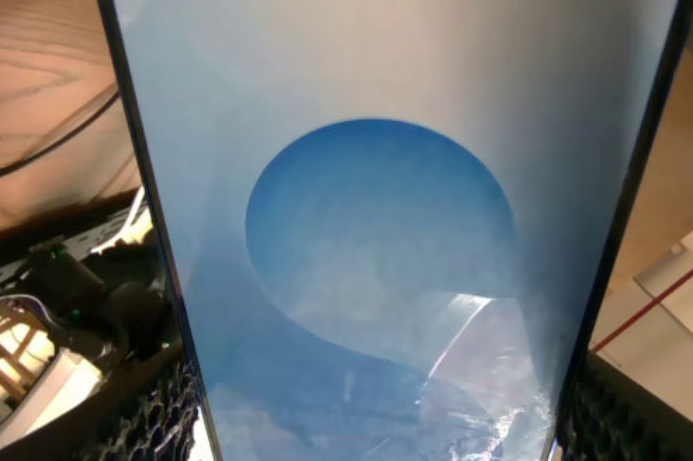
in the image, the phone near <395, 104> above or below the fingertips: above
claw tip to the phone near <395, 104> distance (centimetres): 5.7
